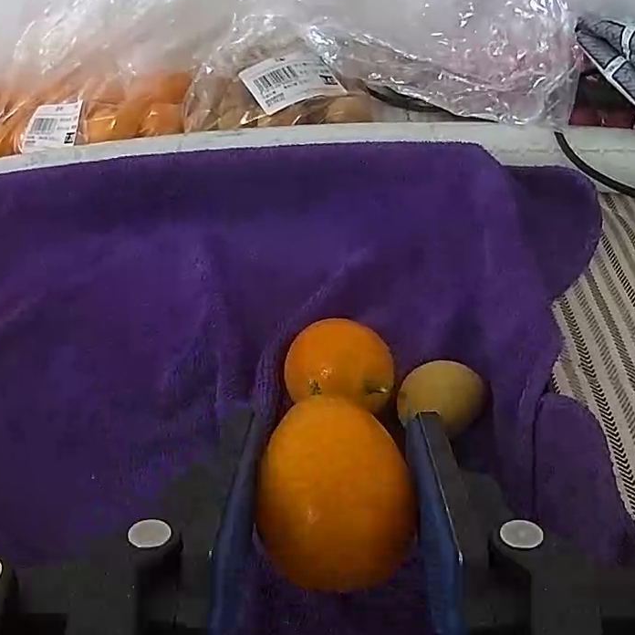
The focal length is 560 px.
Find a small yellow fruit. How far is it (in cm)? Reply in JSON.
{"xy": [442, 387], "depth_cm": 15.0}
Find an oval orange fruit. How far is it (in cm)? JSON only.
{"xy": [336, 498], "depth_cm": 9.6}
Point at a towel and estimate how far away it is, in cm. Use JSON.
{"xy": [78, 320], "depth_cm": 20.8}
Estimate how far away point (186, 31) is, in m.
0.335
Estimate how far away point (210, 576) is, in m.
0.071
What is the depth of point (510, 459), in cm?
13.2
